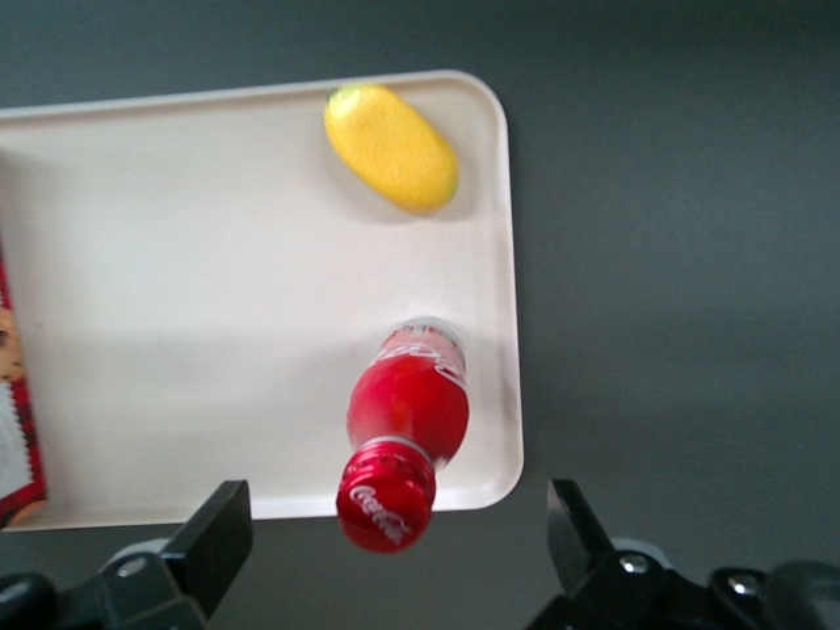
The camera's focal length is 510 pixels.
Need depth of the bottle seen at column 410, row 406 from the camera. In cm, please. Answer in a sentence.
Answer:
The range from the camera to the bottle seen at column 410, row 406 is 19 centimetres.
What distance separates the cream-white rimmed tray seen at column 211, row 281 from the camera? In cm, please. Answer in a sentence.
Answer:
The estimated depth of the cream-white rimmed tray seen at column 211, row 281 from the camera is 32 centimetres.
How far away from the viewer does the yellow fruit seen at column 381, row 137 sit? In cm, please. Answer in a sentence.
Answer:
From where the picture was taken, the yellow fruit seen at column 381, row 137 is about 26 centimetres away.
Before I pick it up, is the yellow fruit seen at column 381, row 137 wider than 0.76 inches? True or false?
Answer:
true
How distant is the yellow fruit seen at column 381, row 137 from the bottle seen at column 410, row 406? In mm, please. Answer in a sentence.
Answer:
The estimated distance from the yellow fruit seen at column 381, row 137 to the bottle seen at column 410, row 406 is 144 millimetres.
